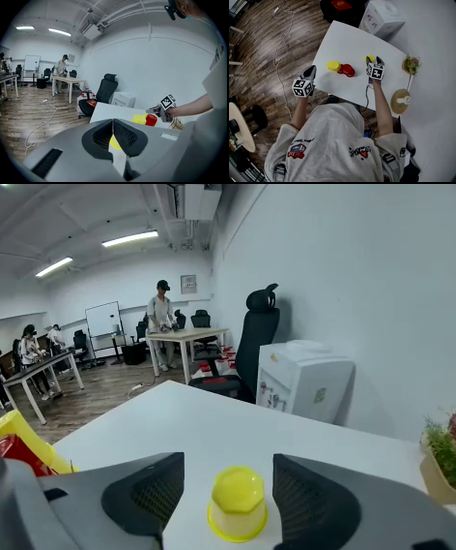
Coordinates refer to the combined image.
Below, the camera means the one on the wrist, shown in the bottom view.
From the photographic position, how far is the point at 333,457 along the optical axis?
19.0 centimetres

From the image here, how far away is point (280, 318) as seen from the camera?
3.267ft

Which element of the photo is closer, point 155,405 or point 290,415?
point 290,415

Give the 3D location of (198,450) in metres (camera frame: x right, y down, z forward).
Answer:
(-0.052, 0.145, 0.227)

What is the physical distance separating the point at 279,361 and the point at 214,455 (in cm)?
40.5

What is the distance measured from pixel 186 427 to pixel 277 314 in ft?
2.33

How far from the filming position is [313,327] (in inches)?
27.49

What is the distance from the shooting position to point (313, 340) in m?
0.71

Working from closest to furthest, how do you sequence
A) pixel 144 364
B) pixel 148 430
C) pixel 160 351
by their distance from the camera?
pixel 148 430 → pixel 160 351 → pixel 144 364

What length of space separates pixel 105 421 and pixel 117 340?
4917 mm

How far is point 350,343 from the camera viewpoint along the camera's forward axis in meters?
0.49

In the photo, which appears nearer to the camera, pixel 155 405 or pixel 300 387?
pixel 155 405

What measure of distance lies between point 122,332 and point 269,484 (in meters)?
5.08

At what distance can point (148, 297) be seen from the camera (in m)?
3.91

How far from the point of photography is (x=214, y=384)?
30.76 inches

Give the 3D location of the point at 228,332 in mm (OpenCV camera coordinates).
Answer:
(8, -626, 2640)

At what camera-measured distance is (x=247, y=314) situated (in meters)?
1.15

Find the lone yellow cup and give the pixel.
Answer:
(236, 504)
